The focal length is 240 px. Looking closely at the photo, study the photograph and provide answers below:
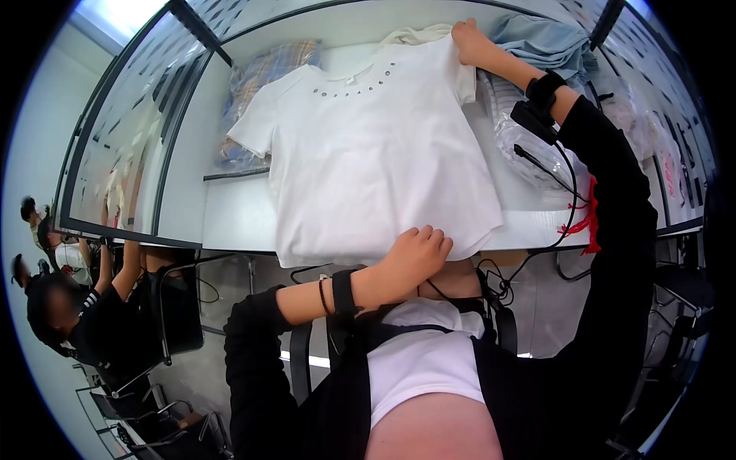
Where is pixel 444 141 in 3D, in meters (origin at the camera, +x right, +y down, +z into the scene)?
(0.136, -0.142, 0.354)

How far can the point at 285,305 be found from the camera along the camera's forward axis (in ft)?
0.900

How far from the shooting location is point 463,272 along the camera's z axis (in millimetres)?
516

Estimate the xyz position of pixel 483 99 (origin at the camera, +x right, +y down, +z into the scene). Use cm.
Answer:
(21.1, -22.4, 32.8)

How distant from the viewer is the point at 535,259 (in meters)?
0.913

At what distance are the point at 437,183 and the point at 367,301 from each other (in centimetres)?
21.3

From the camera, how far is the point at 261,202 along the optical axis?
429 mm

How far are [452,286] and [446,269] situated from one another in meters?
0.042

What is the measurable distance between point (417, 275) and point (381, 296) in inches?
1.97

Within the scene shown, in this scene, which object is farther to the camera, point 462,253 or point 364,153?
point 364,153

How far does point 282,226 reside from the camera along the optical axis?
0.390 meters

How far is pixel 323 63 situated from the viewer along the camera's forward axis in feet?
1.418

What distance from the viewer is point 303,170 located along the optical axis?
38.9 centimetres

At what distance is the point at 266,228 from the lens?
43.3cm

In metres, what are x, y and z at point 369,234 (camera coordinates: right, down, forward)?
(0.012, 0.011, 0.374)

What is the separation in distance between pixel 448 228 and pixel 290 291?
250 millimetres

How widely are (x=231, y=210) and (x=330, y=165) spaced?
23.1 cm

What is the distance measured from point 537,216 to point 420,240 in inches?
9.24

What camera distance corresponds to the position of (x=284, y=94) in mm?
406
